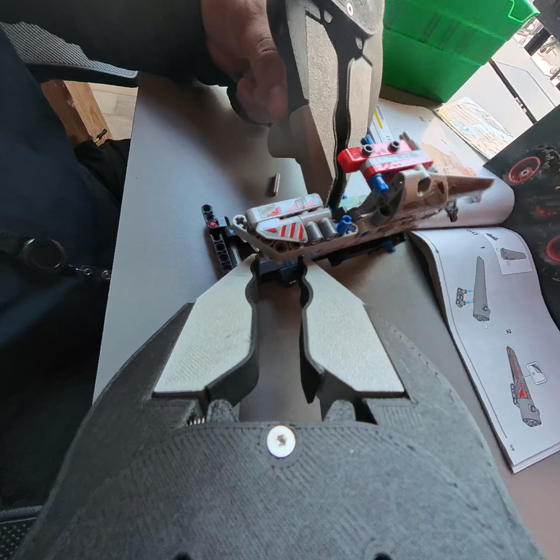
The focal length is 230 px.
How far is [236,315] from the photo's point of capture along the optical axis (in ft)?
0.29

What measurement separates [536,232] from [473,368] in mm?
160

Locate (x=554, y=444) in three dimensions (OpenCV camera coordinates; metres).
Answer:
(0.204, 0.123, 0.175)

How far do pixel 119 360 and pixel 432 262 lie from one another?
24.0 cm

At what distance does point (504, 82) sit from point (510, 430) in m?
0.59

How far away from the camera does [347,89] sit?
0.485 ft

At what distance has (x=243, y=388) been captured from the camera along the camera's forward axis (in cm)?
7.2

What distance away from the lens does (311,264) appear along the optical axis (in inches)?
4.81

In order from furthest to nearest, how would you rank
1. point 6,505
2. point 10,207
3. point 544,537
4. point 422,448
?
point 6,505 → point 10,207 → point 544,537 → point 422,448

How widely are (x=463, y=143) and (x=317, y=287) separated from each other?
0.36 meters

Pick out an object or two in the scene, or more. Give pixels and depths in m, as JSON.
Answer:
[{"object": "green bin", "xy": [439, 54], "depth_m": 0.285}, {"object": "model", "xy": [303, 230], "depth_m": 0.115}, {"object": "loose grey axle", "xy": [275, 185], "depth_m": 0.203}]

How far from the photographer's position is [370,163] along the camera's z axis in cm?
11.0

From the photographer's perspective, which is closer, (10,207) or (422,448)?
(422,448)

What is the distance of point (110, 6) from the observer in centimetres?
18.0

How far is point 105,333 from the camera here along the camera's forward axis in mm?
135

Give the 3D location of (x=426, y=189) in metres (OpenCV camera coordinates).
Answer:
(0.071, -0.044, 0.115)

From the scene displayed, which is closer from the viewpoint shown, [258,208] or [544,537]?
[258,208]

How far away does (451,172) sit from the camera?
25.3 centimetres
